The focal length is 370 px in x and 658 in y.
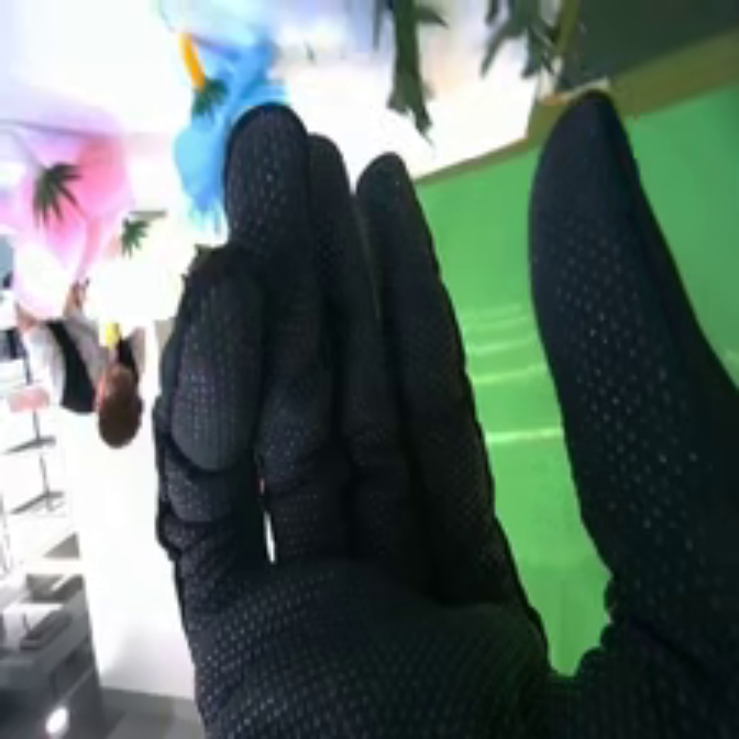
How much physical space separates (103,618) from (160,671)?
58.7 cm

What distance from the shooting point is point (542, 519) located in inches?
45.72

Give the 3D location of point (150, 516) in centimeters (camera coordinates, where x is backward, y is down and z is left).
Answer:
(-287.2, 65.2, 172.9)

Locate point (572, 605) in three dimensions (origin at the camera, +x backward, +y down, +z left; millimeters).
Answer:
(-1165, 423, -628)

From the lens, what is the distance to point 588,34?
0.514 feet

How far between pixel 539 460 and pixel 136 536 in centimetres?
302.9

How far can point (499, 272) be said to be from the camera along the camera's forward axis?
113.2 centimetres

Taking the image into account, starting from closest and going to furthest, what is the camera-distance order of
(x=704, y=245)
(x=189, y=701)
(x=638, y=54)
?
(x=638, y=54), (x=704, y=245), (x=189, y=701)

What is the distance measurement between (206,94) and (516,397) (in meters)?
1.15

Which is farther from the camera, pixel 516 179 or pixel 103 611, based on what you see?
pixel 103 611

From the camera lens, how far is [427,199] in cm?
116.1

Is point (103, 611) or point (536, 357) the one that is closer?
point (536, 357)

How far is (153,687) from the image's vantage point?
3.03 m

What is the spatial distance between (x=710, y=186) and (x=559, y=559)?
695 millimetres

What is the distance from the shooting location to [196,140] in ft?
0.36

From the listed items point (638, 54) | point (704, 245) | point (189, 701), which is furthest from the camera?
point (189, 701)

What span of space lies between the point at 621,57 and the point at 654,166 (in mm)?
1021

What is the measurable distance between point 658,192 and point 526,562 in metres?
0.70

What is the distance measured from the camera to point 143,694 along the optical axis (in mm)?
3099

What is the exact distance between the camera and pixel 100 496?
9.808 ft

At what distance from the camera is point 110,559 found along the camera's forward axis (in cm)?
302.2

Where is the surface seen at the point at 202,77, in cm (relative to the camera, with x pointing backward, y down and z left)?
(-11.1, -4.9, 5.1)

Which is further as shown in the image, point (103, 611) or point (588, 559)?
point (103, 611)
